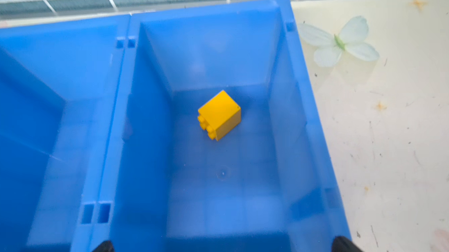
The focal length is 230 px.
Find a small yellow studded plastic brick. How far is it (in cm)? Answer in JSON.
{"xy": [220, 112], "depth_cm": 25.7}
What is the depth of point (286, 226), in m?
0.230
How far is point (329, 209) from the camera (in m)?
0.137
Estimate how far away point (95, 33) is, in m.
0.230
